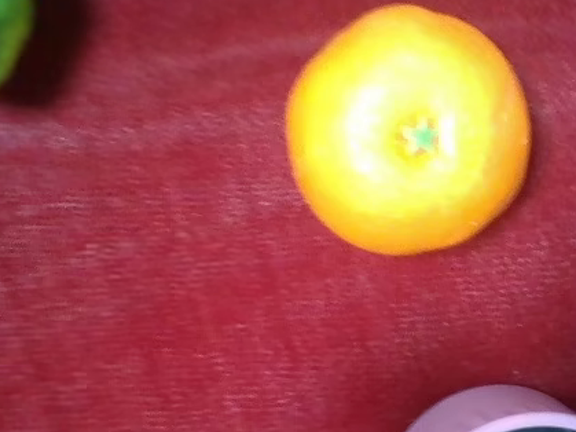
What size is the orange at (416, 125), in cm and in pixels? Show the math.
True size: about 7.2 cm
Edge pixels: (308, 204), (507, 61)
Size in pixels = sqrt((507 - 308)^2 + (204 - 61)^2) = 245 px
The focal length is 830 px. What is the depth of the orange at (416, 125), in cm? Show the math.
Depth = focal length * true size / size in pixels = 830 * 7.2 / 245 = 24.4 cm
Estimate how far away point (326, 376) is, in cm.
29.8
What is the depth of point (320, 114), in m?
0.241
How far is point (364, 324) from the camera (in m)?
0.297
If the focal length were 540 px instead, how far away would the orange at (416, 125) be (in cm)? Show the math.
Depth = focal length * true size / size in pixels = 540 * 7.2 / 245 = 15.9 cm
